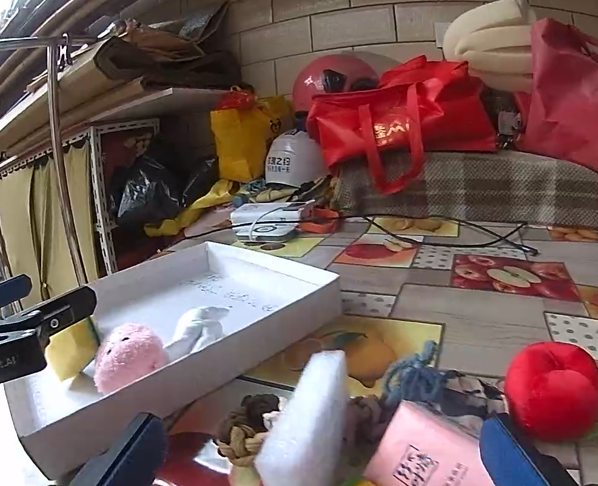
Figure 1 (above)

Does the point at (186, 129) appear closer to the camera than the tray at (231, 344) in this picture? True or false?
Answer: false
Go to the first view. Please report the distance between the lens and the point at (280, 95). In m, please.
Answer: 1.159
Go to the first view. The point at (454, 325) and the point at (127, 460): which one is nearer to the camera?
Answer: point at (127, 460)
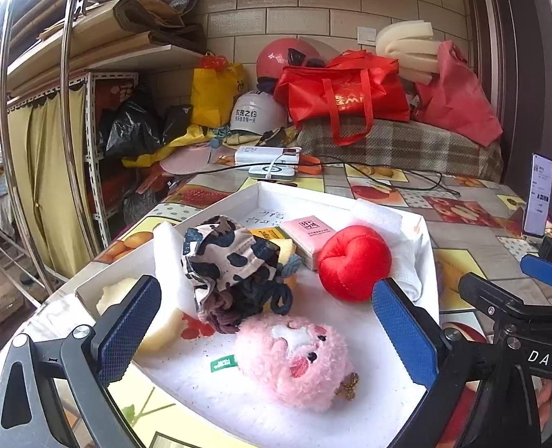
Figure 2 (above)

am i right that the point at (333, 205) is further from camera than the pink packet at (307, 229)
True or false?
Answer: true
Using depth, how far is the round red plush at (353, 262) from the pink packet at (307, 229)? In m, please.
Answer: 0.093
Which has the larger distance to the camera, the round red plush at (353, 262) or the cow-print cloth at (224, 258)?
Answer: round red plush
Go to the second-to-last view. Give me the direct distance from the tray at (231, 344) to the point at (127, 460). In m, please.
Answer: 0.185
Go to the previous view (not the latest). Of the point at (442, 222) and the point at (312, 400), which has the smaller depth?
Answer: point at (312, 400)
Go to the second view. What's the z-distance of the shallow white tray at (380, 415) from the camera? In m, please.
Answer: 0.120
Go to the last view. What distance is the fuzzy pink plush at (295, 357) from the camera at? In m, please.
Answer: 0.125
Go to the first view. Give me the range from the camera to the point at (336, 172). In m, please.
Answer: 0.851
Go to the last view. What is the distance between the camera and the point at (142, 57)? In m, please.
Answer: 0.622
